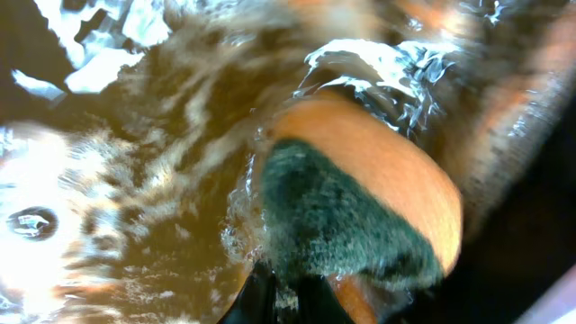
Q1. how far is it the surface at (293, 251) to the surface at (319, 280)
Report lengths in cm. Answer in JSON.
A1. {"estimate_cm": 1.6}

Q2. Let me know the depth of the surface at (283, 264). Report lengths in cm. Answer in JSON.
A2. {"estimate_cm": 8.8}

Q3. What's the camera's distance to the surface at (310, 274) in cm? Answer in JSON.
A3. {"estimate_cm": 7.5}

